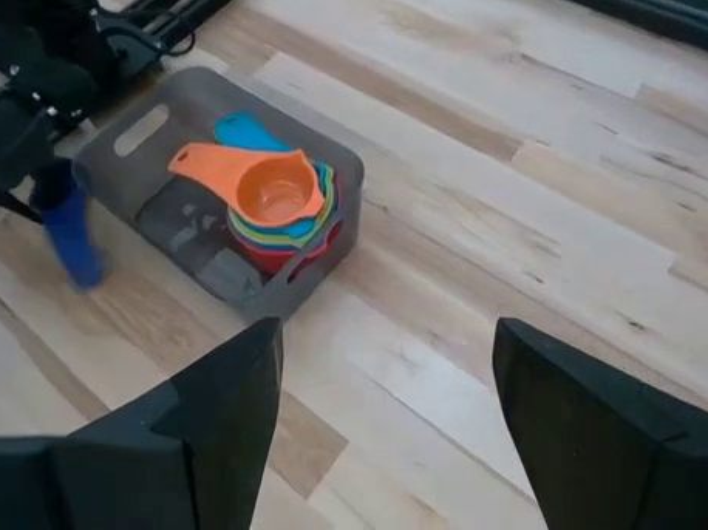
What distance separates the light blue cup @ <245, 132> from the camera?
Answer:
397 millimeters
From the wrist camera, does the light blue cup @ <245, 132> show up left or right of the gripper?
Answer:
left
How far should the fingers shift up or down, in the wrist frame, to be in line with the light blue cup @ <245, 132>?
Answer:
4 millimeters up
